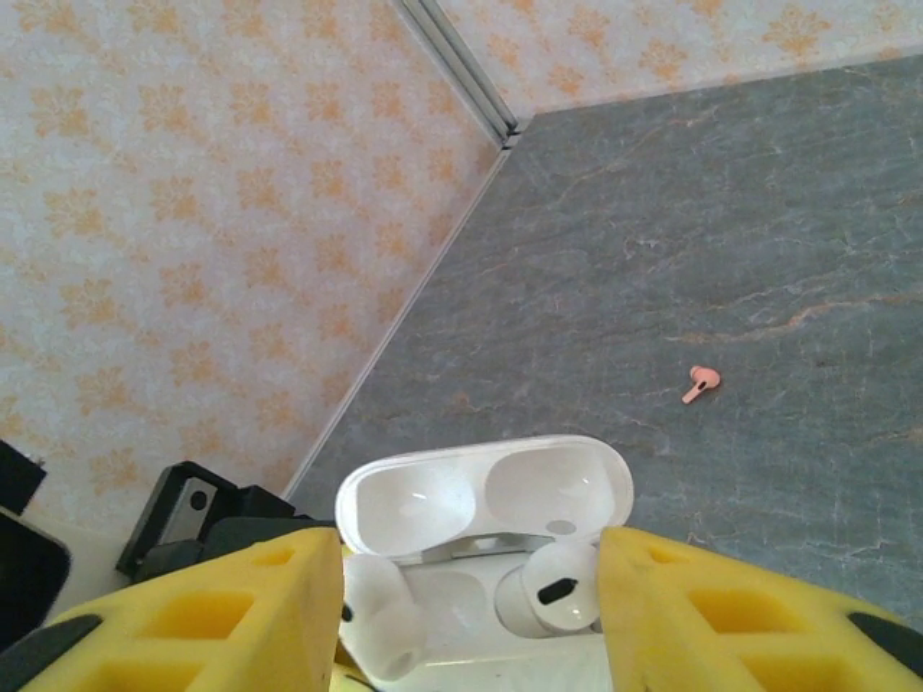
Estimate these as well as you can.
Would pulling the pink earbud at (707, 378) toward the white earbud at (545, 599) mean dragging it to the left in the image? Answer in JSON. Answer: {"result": "yes"}
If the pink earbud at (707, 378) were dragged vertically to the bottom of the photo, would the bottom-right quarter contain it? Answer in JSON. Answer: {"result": "yes"}
